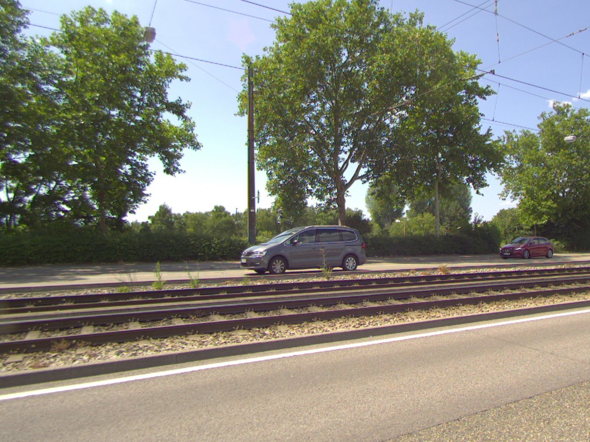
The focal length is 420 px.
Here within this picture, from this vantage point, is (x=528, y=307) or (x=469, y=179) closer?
(x=528, y=307)

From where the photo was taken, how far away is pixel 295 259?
14995 millimetres

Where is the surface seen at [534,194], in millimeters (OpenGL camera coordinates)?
(23152, 2484, -38648)

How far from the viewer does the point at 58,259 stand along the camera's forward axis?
21341 mm

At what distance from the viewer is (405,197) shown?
36.4 metres

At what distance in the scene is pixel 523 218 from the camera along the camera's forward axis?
127ft

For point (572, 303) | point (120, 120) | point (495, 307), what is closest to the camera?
point (495, 307)

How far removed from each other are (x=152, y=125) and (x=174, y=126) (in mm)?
2141

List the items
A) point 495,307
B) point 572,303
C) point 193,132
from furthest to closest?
1. point 193,132
2. point 572,303
3. point 495,307

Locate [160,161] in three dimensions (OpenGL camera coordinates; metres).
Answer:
(-7.09, 3.07, -23.65)

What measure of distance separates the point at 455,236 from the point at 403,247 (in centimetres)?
604

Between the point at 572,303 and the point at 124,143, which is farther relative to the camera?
the point at 124,143

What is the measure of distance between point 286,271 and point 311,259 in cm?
215

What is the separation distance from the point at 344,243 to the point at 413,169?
60.8 feet

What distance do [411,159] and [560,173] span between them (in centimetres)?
1814

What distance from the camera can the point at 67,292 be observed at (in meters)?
9.82

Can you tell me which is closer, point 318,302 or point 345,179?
point 318,302

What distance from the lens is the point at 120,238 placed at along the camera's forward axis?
22785 mm

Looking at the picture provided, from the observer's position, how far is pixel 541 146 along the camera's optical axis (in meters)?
41.5

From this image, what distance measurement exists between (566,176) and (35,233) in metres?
42.4

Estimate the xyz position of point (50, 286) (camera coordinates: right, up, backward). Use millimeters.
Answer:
(-5756, -1496, -10722)

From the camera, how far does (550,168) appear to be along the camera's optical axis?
4564cm

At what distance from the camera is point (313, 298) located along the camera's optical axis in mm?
8915
